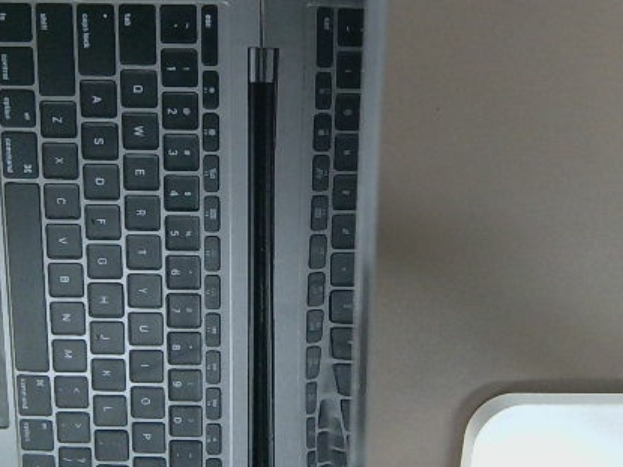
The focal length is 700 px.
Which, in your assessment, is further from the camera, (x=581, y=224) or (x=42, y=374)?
(x=581, y=224)

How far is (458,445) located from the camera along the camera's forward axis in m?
0.410

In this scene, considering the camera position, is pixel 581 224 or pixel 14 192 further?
pixel 581 224

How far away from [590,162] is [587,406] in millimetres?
138

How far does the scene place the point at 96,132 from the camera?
32.0 cm

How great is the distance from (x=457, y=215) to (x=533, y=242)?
0.048m

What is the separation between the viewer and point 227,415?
365mm

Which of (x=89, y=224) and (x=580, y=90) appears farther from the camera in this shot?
(x=580, y=90)

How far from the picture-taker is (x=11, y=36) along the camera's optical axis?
30.9 cm

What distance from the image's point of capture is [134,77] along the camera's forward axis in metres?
0.316

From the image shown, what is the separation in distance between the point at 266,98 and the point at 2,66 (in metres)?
0.121

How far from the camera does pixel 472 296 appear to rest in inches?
15.31

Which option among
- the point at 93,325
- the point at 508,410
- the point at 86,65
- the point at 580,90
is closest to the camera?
the point at 86,65

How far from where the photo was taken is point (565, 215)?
38.5cm

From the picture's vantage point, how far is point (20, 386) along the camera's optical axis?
0.350 m

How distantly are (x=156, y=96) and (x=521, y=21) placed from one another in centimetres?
18.9

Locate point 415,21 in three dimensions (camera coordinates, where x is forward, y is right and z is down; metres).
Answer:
(0.347, 0.052, -0.107)

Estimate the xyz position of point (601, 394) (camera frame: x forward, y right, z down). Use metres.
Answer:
(0.417, 0.170, 0.094)

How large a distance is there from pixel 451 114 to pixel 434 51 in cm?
3.4

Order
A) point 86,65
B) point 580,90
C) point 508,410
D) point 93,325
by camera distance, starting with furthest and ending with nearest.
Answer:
point 508,410
point 580,90
point 93,325
point 86,65

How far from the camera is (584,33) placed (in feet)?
1.187

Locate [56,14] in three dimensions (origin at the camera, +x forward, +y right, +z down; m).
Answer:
(0.309, -0.116, -0.099)

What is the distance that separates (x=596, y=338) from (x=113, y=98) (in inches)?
11.69
